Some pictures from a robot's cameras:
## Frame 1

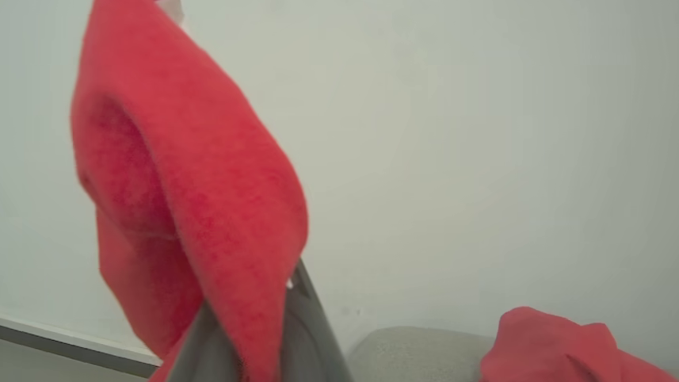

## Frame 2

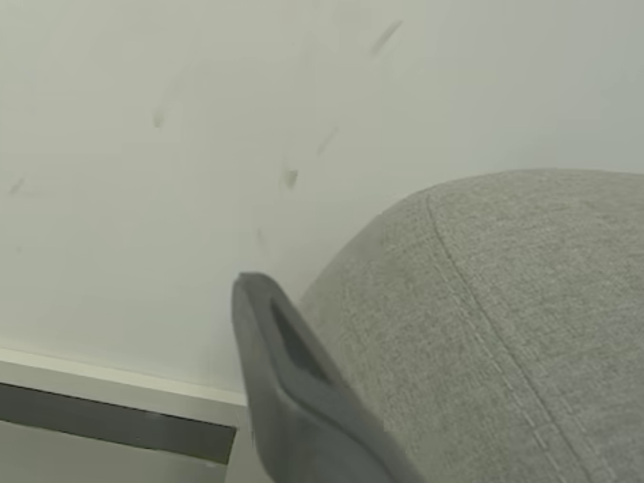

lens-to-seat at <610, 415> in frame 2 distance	16.1 cm
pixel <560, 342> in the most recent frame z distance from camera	18.3 cm
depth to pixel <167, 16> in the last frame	37.8 cm
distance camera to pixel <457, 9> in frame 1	56.6 cm
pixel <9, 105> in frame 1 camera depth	62.1 cm
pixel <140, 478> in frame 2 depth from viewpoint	48.4 cm
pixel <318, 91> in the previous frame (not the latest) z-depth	59.9 cm
